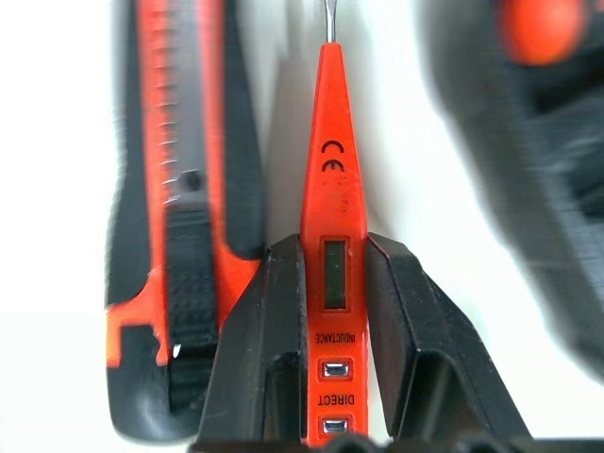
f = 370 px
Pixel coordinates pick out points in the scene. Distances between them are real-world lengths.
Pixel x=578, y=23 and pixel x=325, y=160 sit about 72 millimetres from each other.
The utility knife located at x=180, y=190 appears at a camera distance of 88 millimetres.
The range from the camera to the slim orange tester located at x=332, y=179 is 91 millimetres.
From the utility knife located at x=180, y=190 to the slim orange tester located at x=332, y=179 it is 36 millimetres.
